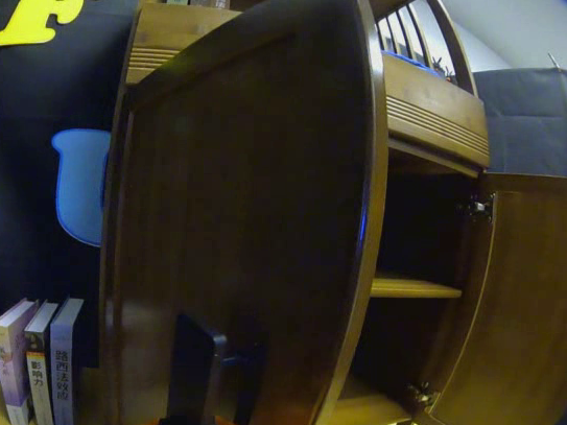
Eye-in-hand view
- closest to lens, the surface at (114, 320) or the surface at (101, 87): the surface at (114, 320)
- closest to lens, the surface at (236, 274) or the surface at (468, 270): the surface at (236, 274)
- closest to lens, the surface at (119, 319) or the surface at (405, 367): the surface at (119, 319)
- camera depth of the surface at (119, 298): 301 millimeters
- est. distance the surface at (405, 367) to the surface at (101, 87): 975 millimeters
